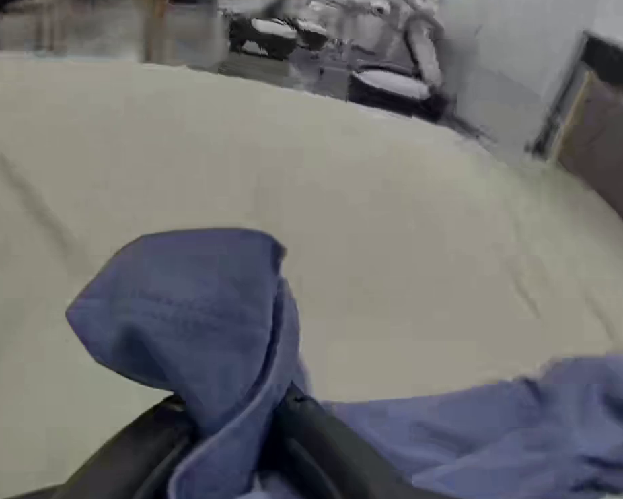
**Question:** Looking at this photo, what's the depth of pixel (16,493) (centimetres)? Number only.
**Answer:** 15.4

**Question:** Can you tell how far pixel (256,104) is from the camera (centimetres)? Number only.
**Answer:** 83.1

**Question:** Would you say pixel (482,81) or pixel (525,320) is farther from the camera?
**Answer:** pixel (482,81)

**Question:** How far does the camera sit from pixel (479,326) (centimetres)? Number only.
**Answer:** 41.6

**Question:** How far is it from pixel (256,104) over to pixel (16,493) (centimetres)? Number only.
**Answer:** 83.7

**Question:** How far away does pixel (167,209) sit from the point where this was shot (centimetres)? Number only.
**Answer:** 41.8

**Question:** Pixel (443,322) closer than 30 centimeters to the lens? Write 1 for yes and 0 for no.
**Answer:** 0

